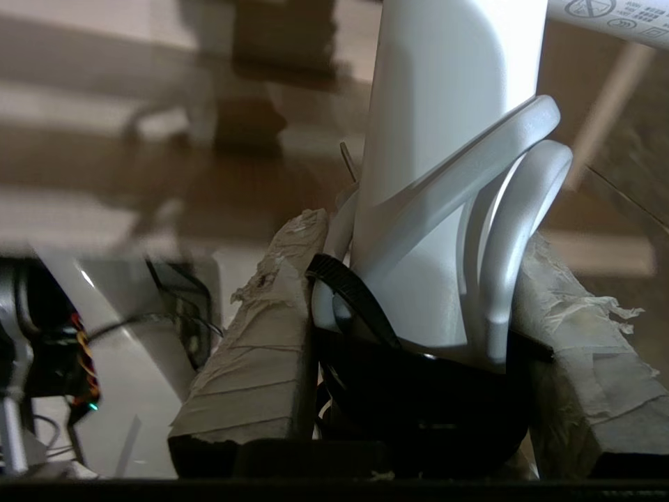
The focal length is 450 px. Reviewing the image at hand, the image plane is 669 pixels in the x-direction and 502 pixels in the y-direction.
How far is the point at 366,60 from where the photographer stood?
0.402m

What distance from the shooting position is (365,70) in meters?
0.405

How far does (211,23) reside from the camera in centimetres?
36.2

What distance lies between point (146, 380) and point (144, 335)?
0.249ft

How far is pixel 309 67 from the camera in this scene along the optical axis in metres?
0.395

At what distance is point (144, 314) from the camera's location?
550 mm

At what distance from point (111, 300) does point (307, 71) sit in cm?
33.1

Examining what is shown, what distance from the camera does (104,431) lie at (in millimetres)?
631

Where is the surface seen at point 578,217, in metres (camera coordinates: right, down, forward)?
(0.249, -0.035, 0.443)

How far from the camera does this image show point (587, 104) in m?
0.464

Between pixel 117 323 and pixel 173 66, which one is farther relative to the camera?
pixel 117 323

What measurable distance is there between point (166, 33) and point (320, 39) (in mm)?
121

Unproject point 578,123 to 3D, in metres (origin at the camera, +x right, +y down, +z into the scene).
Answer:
(0.268, -0.141, 0.477)

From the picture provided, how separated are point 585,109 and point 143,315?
553 millimetres

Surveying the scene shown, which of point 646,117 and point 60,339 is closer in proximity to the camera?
point 646,117

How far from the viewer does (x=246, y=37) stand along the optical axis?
37.3 cm

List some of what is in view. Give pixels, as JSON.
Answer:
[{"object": "black tie", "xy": [352, 295]}]
